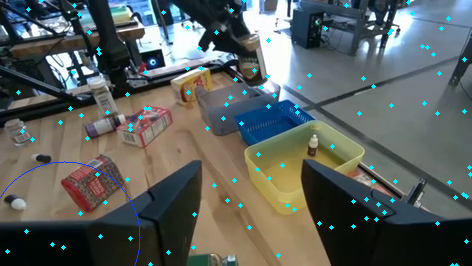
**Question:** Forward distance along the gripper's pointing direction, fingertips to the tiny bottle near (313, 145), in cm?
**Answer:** 35.0 centimeters along the approach axis.

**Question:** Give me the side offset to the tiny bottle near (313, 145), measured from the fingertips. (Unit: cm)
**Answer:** Looks like 14.9 centimeters to the right.

